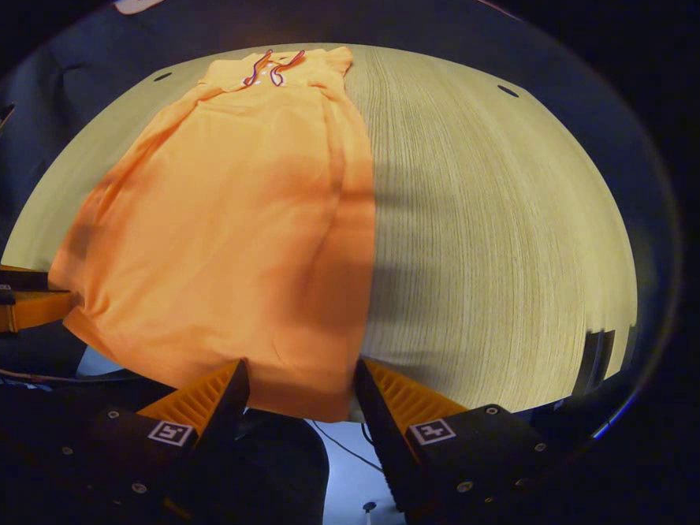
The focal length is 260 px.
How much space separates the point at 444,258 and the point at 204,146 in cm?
24.1

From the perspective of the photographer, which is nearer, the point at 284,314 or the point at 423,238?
the point at 284,314

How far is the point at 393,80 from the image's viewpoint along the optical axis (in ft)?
0.94

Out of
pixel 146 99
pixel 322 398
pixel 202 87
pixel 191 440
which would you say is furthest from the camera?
pixel 146 99

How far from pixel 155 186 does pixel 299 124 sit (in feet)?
0.49

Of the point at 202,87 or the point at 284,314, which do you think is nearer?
the point at 284,314

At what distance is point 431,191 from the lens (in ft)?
0.63

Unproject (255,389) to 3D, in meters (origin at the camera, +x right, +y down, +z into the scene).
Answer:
(-0.054, 0.089, 0.129)

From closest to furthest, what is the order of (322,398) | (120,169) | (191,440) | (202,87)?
(191,440)
(322,398)
(120,169)
(202,87)

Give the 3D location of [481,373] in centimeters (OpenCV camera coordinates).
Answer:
(9.5, 8.3, 14.2)

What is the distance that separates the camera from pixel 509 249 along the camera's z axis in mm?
179

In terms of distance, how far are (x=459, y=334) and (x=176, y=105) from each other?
40.0 centimetres

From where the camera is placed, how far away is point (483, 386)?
0.14 metres

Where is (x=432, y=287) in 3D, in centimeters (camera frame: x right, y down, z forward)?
(5.5, 1.8, 16.2)

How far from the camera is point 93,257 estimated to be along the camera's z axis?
13.4 centimetres

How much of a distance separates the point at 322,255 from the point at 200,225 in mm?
94

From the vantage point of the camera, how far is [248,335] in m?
0.14

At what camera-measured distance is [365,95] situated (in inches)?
9.90

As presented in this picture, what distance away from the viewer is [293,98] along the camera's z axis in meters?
0.23

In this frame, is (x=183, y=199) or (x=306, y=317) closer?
(x=306, y=317)

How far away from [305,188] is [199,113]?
8.16 inches

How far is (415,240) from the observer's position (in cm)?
17.3

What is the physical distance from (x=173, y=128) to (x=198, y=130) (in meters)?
0.04
